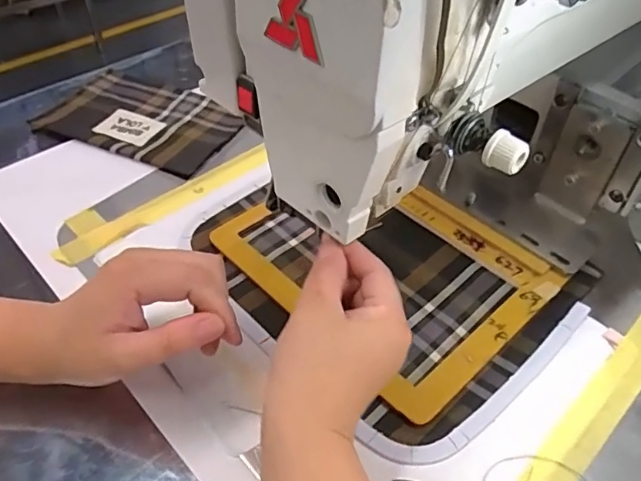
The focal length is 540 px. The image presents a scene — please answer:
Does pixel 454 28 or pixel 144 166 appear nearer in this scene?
pixel 454 28

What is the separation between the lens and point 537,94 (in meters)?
0.416

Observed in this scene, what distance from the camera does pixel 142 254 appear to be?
295 mm

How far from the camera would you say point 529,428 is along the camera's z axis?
1.050 feet

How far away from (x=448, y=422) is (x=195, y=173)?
0.956ft

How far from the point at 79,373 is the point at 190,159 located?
23.8 centimetres

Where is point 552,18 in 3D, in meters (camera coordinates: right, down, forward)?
(0.126, -0.121, 0.294)

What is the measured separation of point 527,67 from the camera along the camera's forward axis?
0.320m

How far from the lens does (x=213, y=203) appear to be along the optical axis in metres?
0.448

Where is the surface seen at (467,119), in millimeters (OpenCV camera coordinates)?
(76, -62, 280)

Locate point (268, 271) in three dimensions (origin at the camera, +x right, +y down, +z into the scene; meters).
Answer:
(-0.039, 0.023, 0.403)

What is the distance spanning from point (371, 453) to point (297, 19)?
23.2 cm

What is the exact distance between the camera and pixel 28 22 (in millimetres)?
2149

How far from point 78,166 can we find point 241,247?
0.182 meters

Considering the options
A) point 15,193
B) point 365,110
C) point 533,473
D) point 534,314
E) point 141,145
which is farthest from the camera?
point 141,145

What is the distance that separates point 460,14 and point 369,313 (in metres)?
0.150

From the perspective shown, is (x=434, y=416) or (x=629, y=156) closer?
(x=434, y=416)

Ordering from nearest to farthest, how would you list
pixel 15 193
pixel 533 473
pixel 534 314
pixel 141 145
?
pixel 533 473, pixel 534 314, pixel 15 193, pixel 141 145

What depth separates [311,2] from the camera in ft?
0.752

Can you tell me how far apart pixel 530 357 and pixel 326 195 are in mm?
176

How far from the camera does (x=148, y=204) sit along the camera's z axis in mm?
445

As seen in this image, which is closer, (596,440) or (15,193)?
(596,440)

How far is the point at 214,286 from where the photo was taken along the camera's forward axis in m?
0.289
